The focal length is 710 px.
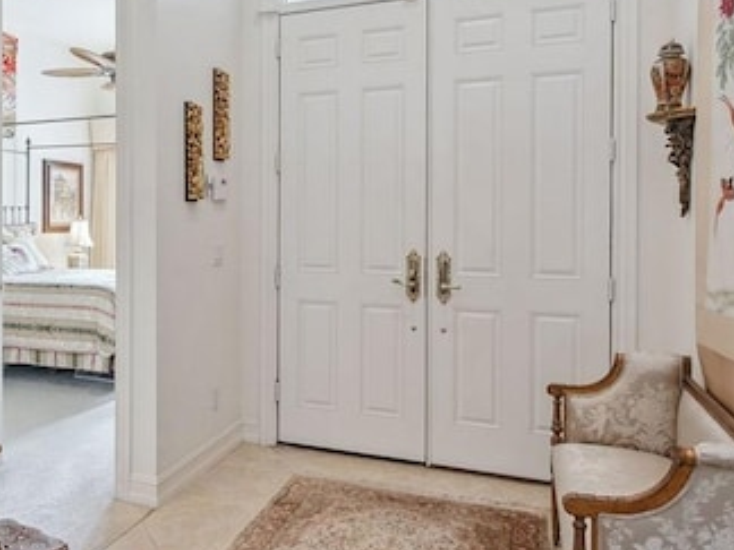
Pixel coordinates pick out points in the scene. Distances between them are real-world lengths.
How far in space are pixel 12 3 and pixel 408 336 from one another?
4.81 m

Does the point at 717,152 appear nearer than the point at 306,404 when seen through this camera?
Yes

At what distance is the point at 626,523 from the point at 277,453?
7.63 feet

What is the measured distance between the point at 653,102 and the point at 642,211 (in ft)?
1.60

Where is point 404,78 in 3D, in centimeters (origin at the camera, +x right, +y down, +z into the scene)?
(17, -101, 366)

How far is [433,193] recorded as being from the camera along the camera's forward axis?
3671 mm

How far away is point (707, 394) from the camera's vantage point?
258cm

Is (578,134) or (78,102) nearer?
(578,134)

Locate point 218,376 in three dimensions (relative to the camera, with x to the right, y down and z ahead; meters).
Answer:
(-0.79, 0.53, 3.67)

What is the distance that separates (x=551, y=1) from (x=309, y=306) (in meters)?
1.93

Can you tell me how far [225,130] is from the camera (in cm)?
357

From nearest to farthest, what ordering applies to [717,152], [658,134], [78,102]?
[717,152] → [658,134] → [78,102]

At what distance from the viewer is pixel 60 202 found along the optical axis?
24.2ft

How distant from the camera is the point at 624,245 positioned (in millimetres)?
3505

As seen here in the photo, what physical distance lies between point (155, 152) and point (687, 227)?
2201 millimetres

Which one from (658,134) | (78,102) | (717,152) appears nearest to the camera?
(717,152)

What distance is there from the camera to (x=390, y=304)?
149 inches

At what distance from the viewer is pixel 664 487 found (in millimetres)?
1800

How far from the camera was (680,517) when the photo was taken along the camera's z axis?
5.90ft

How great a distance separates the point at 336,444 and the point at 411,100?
1.86m

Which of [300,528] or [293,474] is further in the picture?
[293,474]

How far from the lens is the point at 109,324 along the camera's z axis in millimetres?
4998

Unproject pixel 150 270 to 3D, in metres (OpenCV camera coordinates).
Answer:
(-0.96, -0.02, 3.00)
